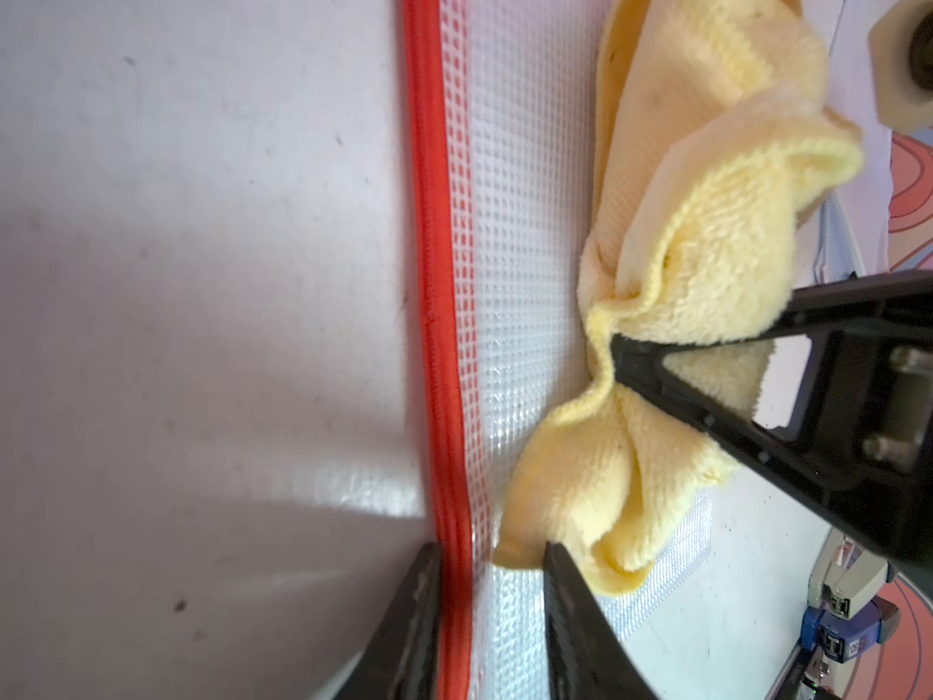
1. What forward advance puts the fingertips level with the crumpled yellow cloth seen at <707, 242>?
It's 0.025 m.
2. Estimate how far the crumpled yellow cloth seen at <707, 242> sits to the left or right of the gripper tips.
0.049 m to the right, roughly.
3. quick one: wrist camera frame, up or down for the fingers to point at the crumpled yellow cloth seen at <707, 242>
Up, in the camera frame.
